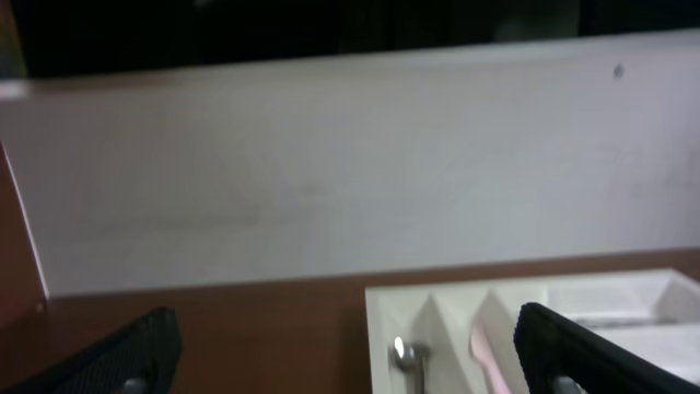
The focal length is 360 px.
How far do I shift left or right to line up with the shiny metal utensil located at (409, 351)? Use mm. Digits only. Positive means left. -71
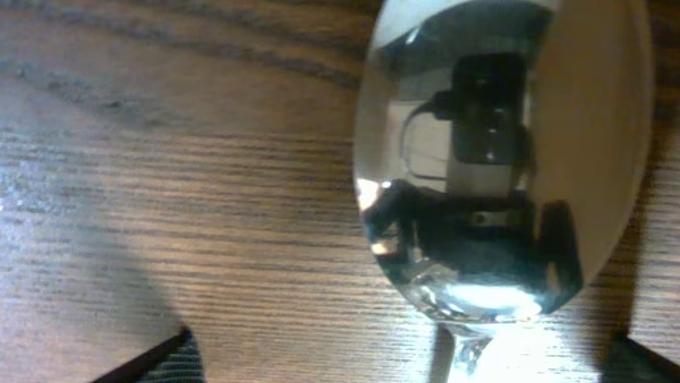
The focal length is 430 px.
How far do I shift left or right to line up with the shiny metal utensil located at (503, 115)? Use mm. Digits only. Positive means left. -15
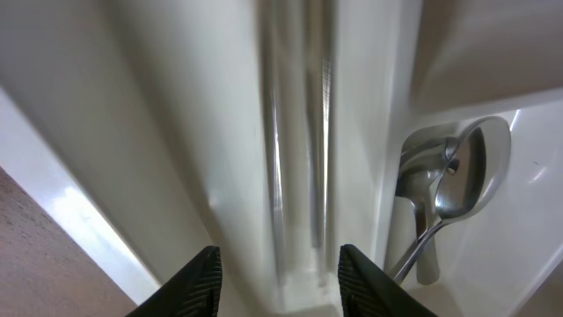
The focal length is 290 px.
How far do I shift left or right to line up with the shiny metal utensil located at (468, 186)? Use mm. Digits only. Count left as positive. -112
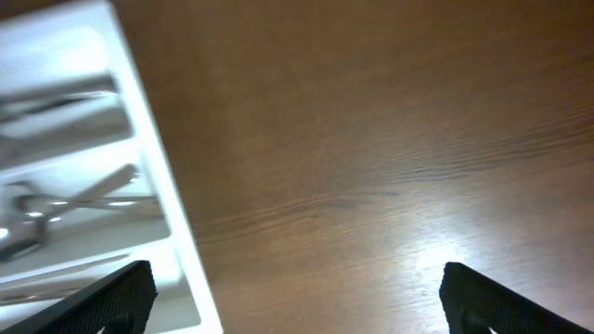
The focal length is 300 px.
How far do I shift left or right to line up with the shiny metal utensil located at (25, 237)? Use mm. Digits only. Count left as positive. +302
